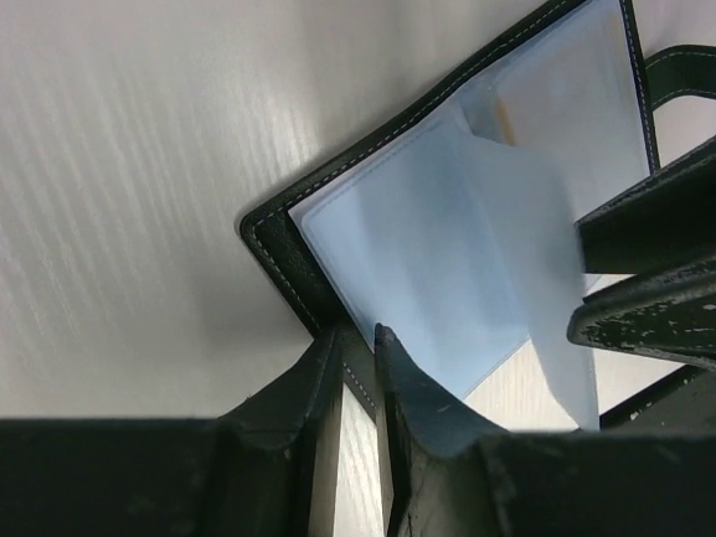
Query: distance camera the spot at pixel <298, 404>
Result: ~86mm
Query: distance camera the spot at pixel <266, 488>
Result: ~49mm
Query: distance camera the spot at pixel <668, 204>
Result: ~112mm
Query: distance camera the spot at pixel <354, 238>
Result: ~141mm
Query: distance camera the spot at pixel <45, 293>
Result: ~113mm
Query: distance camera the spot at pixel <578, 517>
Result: ~30mm
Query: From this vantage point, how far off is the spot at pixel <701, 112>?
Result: ~213mm
